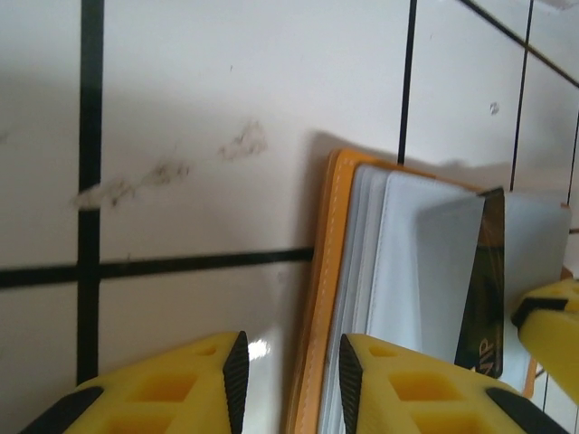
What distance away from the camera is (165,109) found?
77 millimetres

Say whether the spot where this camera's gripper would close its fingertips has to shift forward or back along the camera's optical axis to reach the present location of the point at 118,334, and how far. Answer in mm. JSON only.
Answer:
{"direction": "back", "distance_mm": 18}

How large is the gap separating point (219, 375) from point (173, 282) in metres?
0.025

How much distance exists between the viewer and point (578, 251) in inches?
10.91

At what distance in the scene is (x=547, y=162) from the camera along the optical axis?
220 mm

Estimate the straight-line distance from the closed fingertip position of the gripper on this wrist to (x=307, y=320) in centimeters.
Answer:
1.2

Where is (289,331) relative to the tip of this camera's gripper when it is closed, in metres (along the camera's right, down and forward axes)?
(-0.001, -0.001, 0.012)

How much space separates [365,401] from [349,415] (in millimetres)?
19

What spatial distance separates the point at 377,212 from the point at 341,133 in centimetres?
2.7

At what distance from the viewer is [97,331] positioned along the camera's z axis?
0.241 feet

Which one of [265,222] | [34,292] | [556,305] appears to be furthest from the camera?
[556,305]

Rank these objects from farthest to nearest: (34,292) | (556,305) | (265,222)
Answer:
(556,305)
(265,222)
(34,292)

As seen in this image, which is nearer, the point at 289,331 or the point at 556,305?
the point at 289,331

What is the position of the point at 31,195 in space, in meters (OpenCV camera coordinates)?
(-0.047, -0.004, 0.064)

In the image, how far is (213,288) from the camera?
89mm

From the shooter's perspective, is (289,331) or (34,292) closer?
(34,292)

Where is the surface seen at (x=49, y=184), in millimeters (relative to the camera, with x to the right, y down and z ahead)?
(-44, -6, 66)

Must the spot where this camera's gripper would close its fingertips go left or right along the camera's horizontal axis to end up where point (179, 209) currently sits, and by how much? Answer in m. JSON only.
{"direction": "left", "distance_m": 0.026}

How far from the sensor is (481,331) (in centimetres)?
13.7

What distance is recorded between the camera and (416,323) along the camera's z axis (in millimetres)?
120

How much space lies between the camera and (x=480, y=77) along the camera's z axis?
0.159 metres

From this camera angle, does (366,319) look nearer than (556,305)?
Yes

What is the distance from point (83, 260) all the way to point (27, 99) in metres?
0.031

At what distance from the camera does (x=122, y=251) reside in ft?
0.246

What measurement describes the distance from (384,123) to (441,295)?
6.3 cm

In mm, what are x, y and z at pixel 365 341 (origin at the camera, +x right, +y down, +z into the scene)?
(18, 29, 83)

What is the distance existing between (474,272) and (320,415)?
75 millimetres
